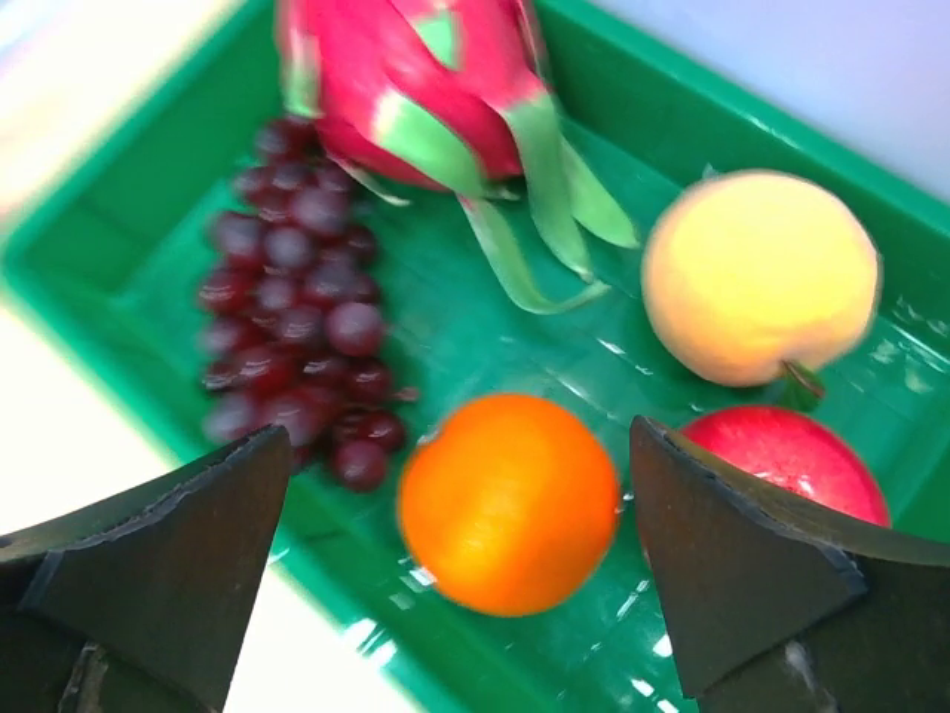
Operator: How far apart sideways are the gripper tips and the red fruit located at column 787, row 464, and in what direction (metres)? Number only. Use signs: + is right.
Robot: 0.099
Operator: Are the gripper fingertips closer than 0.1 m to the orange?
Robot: Yep
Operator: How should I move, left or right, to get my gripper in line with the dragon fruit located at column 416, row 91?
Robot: left
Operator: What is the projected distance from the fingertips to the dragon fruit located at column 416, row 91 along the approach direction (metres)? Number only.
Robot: 0.127
